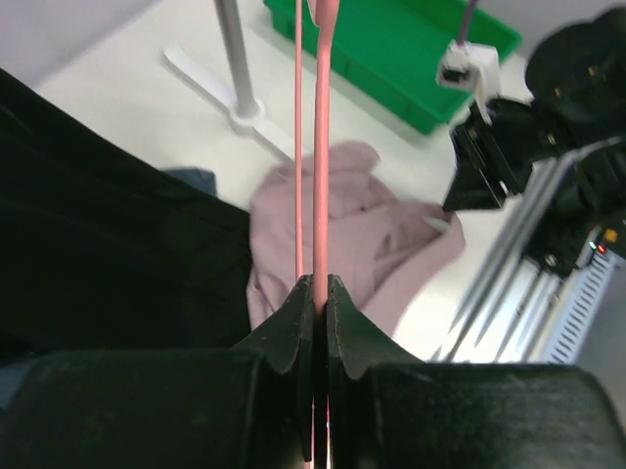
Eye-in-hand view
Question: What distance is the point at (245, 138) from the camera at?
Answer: 583 millimetres

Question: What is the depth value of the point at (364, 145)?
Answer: 570 millimetres

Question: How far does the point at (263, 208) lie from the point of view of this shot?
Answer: 502 millimetres

